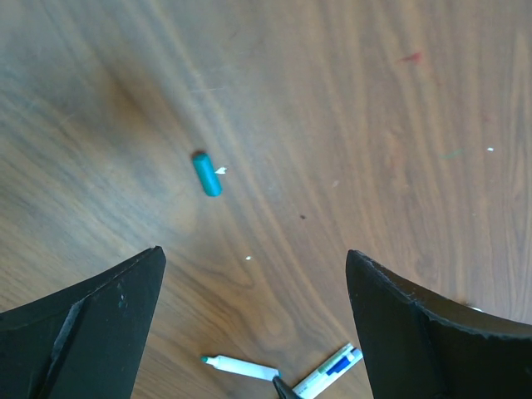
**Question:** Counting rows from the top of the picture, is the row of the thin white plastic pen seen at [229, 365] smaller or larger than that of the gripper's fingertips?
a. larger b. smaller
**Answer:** a

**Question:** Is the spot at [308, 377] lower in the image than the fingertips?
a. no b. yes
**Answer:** b

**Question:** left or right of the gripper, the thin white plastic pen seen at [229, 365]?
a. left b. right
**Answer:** a

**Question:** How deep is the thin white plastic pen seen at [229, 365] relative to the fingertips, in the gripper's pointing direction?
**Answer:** 1.5 centimetres

